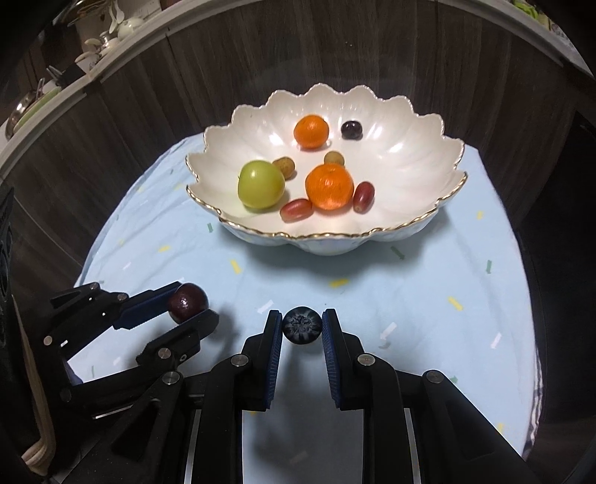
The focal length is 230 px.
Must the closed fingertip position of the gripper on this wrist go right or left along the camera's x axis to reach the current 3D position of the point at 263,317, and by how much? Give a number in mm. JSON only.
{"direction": "left", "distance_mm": 31}

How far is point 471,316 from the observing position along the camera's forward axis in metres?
0.141

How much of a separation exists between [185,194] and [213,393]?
0.280 metres

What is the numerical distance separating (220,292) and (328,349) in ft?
0.415

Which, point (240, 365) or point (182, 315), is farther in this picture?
point (182, 315)

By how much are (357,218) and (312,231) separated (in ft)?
0.144

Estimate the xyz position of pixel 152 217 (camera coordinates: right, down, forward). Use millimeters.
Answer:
(-200, -53, 260)

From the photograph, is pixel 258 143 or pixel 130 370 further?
pixel 258 143

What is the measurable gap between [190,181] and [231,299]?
20.5cm

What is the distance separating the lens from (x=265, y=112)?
276 mm

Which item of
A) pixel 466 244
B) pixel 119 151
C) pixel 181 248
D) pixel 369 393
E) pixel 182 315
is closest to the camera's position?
pixel 369 393

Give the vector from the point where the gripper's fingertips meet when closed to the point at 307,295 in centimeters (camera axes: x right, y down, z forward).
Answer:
(0.4, -0.6, 5.0)

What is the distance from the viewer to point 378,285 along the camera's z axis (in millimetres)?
173

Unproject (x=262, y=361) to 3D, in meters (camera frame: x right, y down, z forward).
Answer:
(-0.015, 0.040, 0.080)

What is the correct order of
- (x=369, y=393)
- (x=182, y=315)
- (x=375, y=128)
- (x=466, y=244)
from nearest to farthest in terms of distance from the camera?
(x=369, y=393)
(x=182, y=315)
(x=466, y=244)
(x=375, y=128)

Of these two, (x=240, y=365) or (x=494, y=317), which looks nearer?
(x=240, y=365)

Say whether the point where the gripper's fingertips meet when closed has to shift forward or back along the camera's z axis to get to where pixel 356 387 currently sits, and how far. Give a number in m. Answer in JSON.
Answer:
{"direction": "back", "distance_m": 0.060}

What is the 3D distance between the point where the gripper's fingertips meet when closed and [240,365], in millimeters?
58

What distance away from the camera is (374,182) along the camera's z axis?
0.764ft

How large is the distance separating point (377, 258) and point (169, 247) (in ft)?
0.708

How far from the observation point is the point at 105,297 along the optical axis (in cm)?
10.4

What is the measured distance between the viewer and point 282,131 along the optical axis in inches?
11.37

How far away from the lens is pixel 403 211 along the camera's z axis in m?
0.191

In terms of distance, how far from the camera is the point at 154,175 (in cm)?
32.1

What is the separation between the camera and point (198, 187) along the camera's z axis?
183mm

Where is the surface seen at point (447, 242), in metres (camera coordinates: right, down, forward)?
(0.136, -0.013, 0.181)
